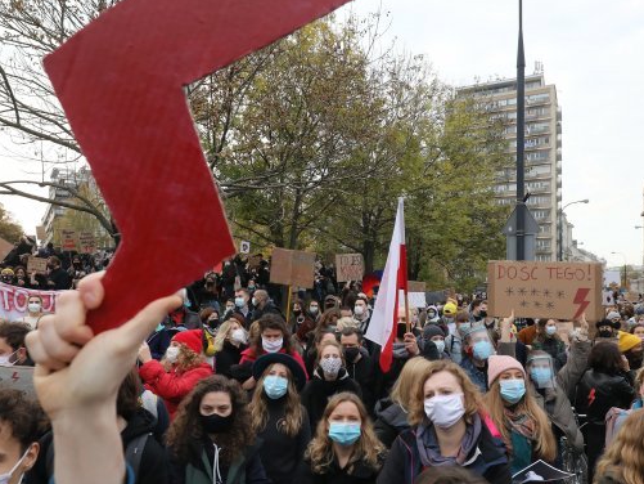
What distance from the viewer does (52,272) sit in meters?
13.5

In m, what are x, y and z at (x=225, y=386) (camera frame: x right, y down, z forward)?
(-0.59, 0.88, 3.95)

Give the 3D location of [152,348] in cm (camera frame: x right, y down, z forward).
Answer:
(-207, 130, 796)

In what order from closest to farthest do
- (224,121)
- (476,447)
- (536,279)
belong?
(476,447) < (536,279) < (224,121)

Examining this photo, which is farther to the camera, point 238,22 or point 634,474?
point 634,474

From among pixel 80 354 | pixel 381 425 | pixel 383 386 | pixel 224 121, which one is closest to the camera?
pixel 80 354

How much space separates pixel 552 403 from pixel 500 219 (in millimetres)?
27674

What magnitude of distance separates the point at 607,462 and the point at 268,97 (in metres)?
11.5

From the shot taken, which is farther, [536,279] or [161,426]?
[536,279]

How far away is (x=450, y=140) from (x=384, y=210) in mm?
4459

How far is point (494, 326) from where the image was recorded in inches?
437

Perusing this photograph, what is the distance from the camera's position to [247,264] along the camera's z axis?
1963cm

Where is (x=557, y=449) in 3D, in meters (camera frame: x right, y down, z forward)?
(1.79, 1.58, 4.82)

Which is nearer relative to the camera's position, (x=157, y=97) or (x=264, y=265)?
(x=157, y=97)

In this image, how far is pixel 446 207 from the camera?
90.1 feet

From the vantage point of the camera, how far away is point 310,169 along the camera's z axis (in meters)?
16.9

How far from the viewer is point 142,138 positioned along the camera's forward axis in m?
0.98

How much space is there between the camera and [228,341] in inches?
283

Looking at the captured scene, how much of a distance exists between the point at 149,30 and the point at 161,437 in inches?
135

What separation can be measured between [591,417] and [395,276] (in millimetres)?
2324

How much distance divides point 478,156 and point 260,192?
42.1 feet

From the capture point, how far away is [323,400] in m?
5.68

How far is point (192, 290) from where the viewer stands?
44.2 feet
